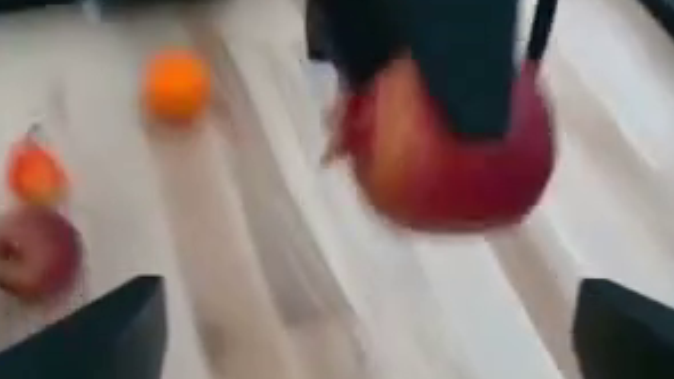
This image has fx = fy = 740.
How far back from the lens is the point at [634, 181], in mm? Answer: 481 millimetres
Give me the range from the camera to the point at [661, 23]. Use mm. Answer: 585 millimetres
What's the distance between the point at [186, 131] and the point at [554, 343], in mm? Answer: 249 millimetres
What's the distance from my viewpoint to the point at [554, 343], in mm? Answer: 402 millimetres
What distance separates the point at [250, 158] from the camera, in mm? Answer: 456 millimetres
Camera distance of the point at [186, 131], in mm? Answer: 463 millimetres
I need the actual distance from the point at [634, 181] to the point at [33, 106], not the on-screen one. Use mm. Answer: 384 millimetres
